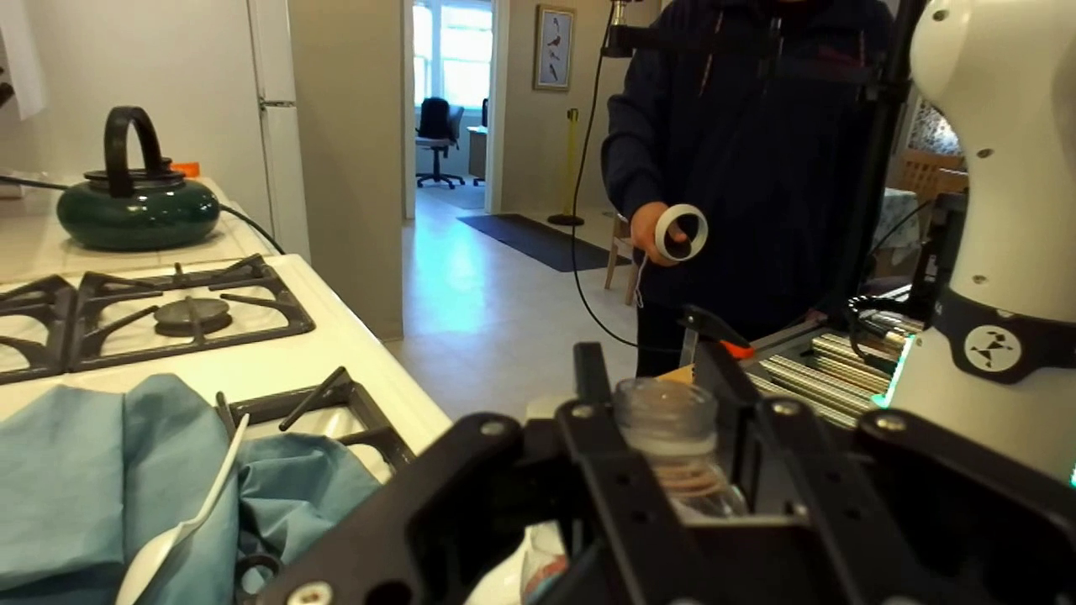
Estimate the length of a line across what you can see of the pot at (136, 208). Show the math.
Real size ≈ 20.1 cm
Opposite edges: (77, 241), (170, 163)
Size in the image = √((170 - 77)² + (241 - 163)²) = 121 px
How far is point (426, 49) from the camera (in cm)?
585.8
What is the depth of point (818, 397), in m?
0.64
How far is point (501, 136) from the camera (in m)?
5.44
